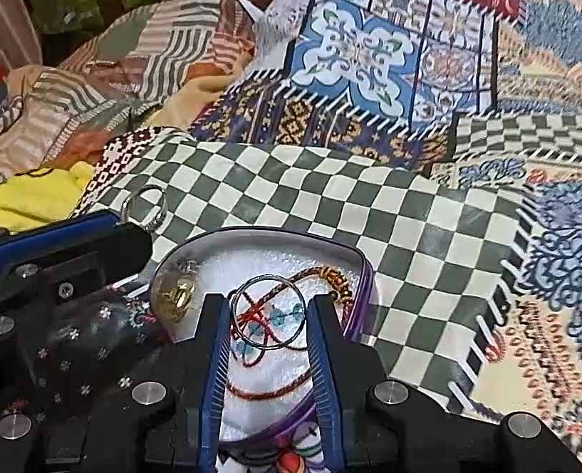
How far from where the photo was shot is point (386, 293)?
20.0 cm

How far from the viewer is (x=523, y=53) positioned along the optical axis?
0.399 metres

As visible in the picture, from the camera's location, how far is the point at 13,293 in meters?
0.096

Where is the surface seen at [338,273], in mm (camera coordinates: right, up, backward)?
(20, -16, -189)

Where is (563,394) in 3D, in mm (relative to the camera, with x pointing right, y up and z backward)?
(116, -69, -153)

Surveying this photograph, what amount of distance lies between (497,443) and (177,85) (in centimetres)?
79.1

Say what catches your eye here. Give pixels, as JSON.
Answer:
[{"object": "thin silver hoop", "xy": [267, 317]}]

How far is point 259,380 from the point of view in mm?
175

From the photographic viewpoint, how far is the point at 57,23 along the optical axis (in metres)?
1.270

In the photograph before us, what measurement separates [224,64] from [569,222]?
2.316 feet

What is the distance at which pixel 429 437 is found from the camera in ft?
0.223

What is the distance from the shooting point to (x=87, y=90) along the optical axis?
0.716 m

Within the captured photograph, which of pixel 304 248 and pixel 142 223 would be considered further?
pixel 142 223

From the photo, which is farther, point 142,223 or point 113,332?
point 142,223

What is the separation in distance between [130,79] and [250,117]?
51.4 centimetres

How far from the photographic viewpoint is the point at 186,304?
19.7 centimetres

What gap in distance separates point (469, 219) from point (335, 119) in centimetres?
21.7
